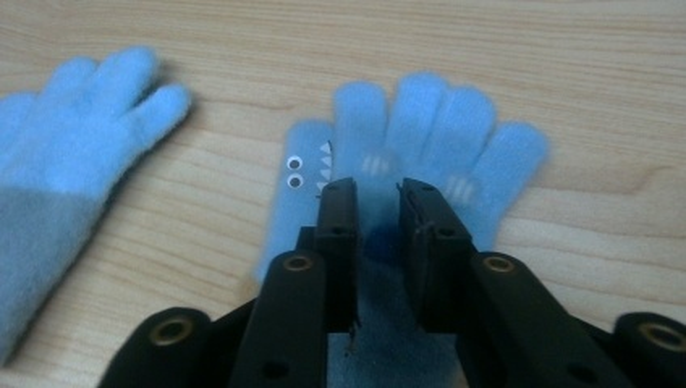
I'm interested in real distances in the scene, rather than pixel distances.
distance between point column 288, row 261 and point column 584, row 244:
9.8cm.
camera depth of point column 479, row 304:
6.4cm.
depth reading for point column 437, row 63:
14.5cm.
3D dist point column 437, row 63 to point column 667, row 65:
8.6cm.
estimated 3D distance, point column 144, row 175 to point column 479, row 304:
13.0cm.
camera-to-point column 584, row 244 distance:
11.2cm.
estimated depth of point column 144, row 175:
13.8cm.
